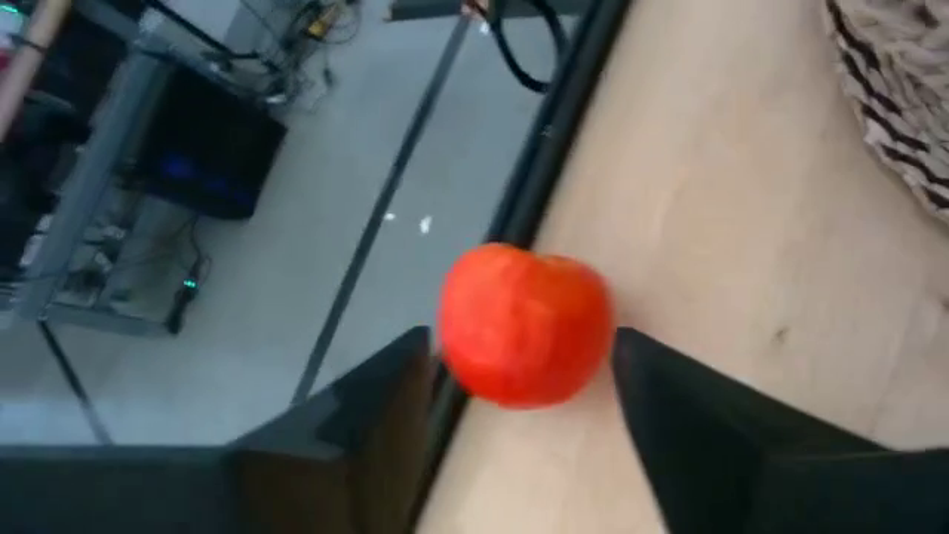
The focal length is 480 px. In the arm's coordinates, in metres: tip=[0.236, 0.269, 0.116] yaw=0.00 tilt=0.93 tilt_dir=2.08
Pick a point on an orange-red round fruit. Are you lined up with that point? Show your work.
Orange-red round fruit: pixel (522, 324)
Where the gripper would land if it went straight down: (658, 416)
Offset right in the picture ≈ -0.027 m
Offset up in the picture ≈ 0.027 m
Picture right, in the arm's axes = (cos(yaw), sin(yaw)) = (cos(0.00), sin(0.00)) = (1.000, 0.000)
Picture up, in the arm's axes = (-sin(yaw), cos(yaw)) = (0.000, 1.000)
Move = offset right · picture right + offset up · picture up = -0.027 · (1.000, 0.000) + 0.027 · (0.000, 1.000) = (-0.027, 0.027) m
New position = tip + move = (0.236, 0.269) + (-0.027, 0.027) = (0.209, 0.296) m
Length of the move = √((-0.027)² + 0.027²) = 0.038 m
Lined up (within 0.02 m)? 0.038 ≥ 0.02, so no
